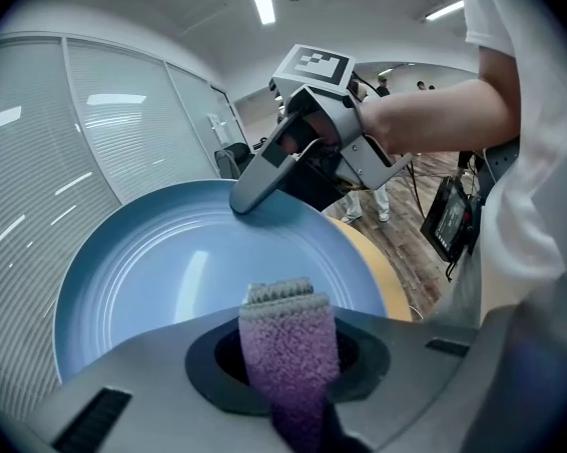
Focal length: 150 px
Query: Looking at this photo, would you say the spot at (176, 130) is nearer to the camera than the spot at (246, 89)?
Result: yes
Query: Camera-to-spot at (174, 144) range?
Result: around 0.99m
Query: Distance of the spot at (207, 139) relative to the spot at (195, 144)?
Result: around 0.31m
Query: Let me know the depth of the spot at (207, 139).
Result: around 1.52m
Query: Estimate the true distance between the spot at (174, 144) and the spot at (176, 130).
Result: around 0.18m
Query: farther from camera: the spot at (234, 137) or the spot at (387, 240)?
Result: the spot at (234, 137)
